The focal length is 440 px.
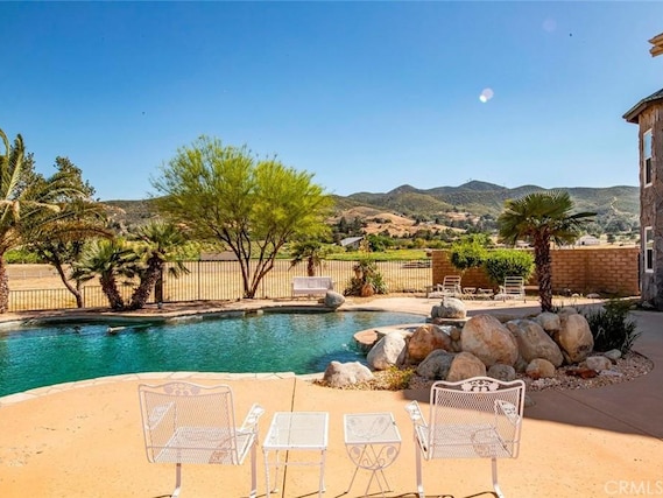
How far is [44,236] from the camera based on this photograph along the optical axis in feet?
46.4

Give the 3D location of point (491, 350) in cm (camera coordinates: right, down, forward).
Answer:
(244, 155, 658)

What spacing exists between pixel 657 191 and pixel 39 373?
1613 centimetres

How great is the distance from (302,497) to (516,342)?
4.82m

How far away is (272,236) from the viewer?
17.4 metres

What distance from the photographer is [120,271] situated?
1384 centimetres

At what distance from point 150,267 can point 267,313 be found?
4015mm

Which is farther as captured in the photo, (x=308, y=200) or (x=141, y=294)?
(x=308, y=200)

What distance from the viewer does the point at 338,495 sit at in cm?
337

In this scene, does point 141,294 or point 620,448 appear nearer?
point 620,448

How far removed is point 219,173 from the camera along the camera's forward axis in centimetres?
1629

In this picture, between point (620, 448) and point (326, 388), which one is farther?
point (326, 388)

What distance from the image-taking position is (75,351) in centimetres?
982

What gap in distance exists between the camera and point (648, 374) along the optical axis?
6.27 metres

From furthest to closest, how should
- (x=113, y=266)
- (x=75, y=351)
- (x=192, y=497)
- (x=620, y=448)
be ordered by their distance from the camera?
(x=113, y=266) → (x=75, y=351) → (x=620, y=448) → (x=192, y=497)

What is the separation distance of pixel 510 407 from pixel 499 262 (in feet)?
48.5

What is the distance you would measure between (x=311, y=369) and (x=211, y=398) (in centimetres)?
506

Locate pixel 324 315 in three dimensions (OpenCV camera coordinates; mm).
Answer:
(-212, 2102, 13826)

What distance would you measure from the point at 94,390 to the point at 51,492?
2924 mm

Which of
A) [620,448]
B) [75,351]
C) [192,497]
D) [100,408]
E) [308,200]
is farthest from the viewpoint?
[308,200]

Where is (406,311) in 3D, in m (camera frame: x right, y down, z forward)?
(2.28, 1.91, 13.21)

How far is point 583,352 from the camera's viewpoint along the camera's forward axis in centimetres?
694

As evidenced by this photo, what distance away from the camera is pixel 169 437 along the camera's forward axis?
331 centimetres
